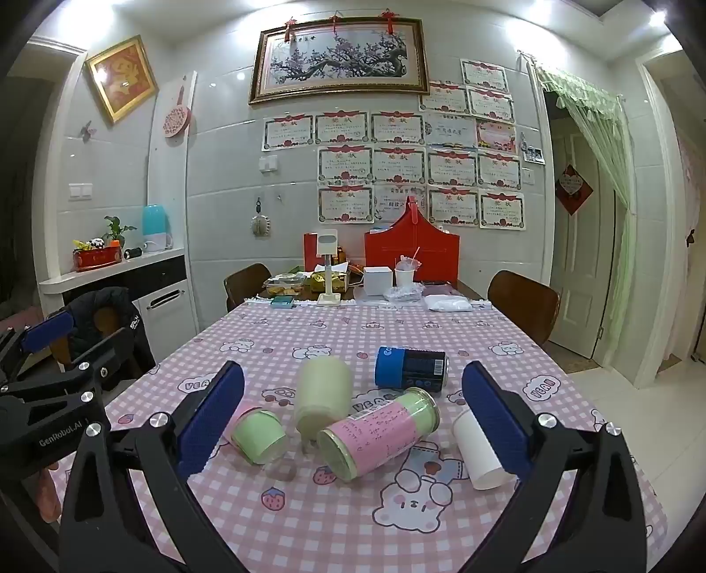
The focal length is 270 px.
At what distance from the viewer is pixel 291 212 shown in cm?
135.5

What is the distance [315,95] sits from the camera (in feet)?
3.896

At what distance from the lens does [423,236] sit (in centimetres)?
112.0

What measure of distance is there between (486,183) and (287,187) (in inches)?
41.19

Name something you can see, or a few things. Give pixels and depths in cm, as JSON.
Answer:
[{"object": "tablecloth", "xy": [274, 335], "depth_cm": 63.4}]

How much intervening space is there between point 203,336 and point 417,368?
51.6cm

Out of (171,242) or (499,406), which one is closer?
(499,406)

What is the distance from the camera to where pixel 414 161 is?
1.240 m

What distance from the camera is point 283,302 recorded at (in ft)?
2.788

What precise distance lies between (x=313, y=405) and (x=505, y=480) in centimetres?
24.6

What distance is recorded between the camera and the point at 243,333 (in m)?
0.634

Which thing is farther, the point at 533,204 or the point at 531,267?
the point at 531,267

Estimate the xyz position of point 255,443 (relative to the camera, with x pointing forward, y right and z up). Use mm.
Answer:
(250, -106, -171)

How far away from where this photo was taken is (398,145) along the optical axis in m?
1.227

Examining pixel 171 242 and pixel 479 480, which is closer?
pixel 479 480

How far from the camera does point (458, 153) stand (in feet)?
3.957

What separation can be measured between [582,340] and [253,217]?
103.45 inches

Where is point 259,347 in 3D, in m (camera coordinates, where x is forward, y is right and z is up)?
(0.575, -0.207, -0.136)
